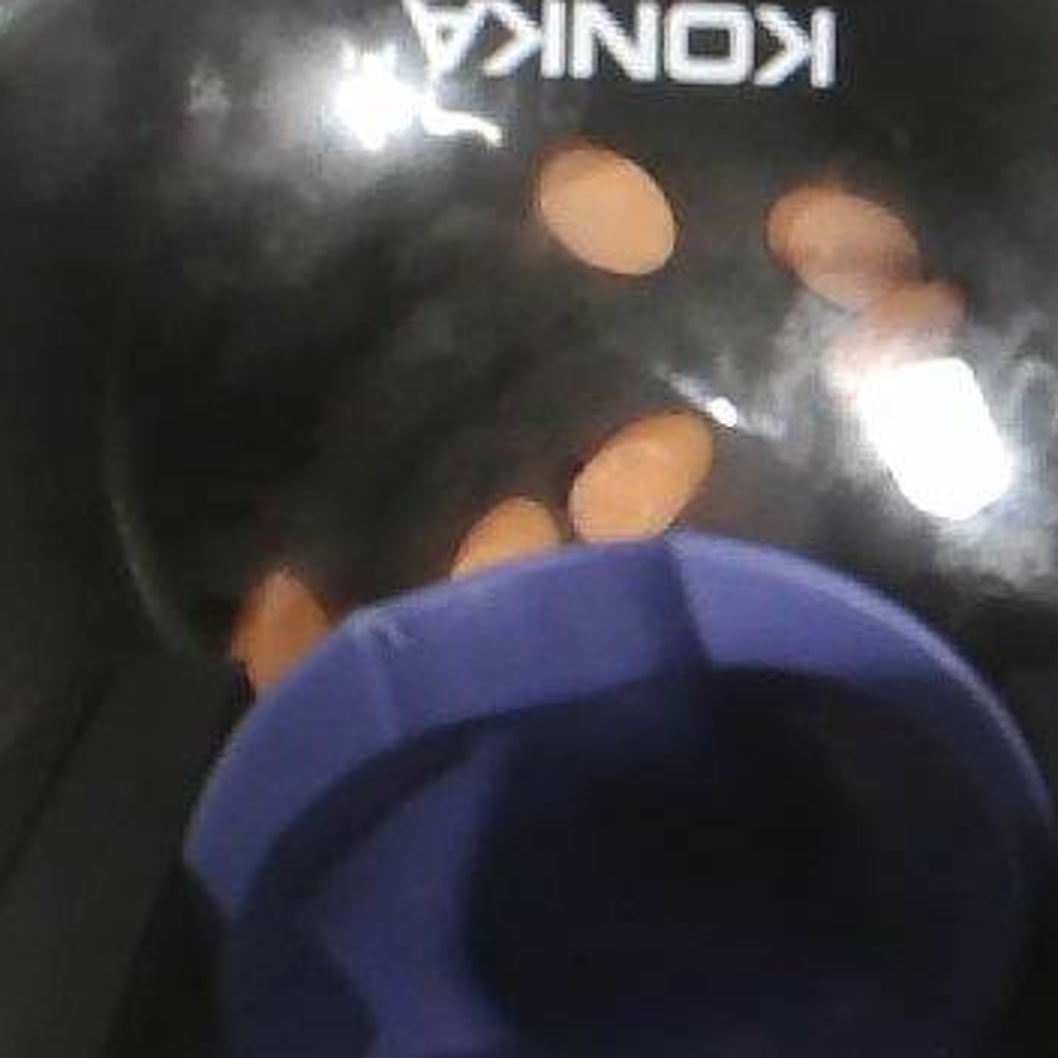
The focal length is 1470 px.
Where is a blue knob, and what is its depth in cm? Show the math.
Pixel: (620, 879)
Edge pixels: (193, 871), (1050, 871)
Apparent span = 1050 - 193 = 857 px
Actual span ≈ 5.2 cm
Distance = focal length × actual span / apparent span = 1470 × 5.2 / 857 = 8.9 cm
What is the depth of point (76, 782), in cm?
9.2
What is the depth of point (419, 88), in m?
0.20
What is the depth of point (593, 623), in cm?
8.8
